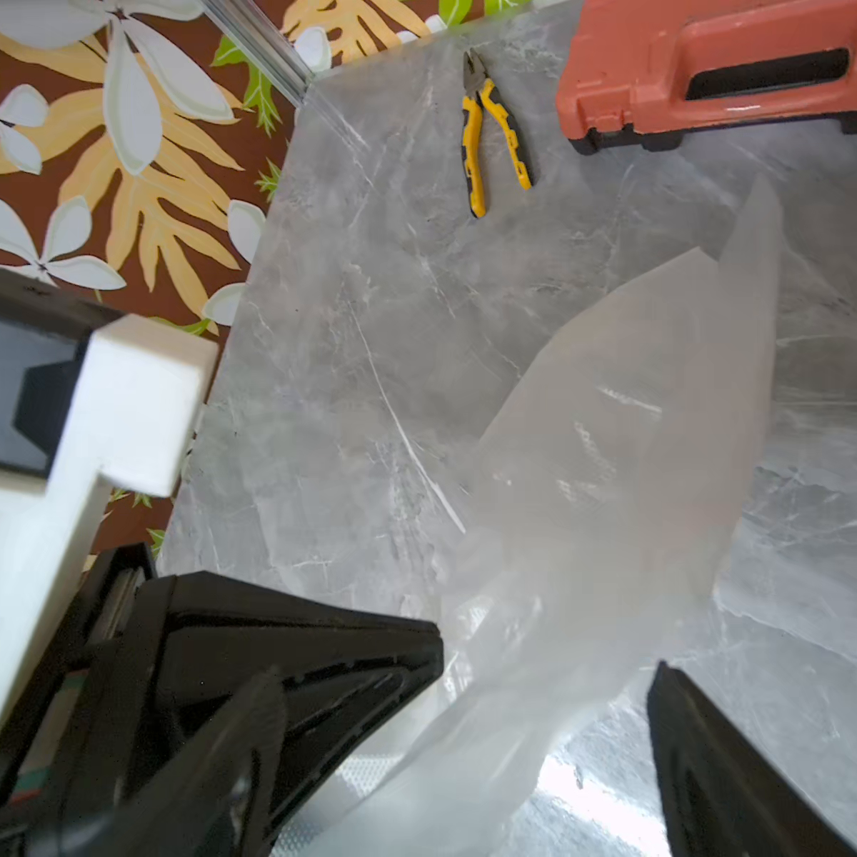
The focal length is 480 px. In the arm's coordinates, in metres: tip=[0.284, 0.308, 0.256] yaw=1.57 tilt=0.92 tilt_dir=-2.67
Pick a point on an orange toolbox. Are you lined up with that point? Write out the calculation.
Orange toolbox: at (673, 66)
Where the gripper would land, going straight down: (663, 637)
Gap right in the picture ≈ 0.057 m
Gap up in the picture ≈ 0.328 m
Picture right, in the arm's axes = (cos(yaw), sin(yaw)) = (cos(1.57), sin(1.57)) = (0.001, 1.000)
Picture up, in the arm's axes = (-sin(yaw), cos(yaw)) = (-1.000, 0.001)
Move = gap right · picture right + gap up · picture up = 0.057 · (0.001, 1.000) + 0.328 · (-1.000, 0.001) = (-0.328, 0.057) m
New position = tip + move = (0.284, 0.308) + (-0.328, 0.057) = (-0.044, 0.365) m
Distance to move = √((-0.328)² + 0.057²) = 0.333 m
Lined up (within 0.02 m)? 0.333 ≥ 0.02, so no
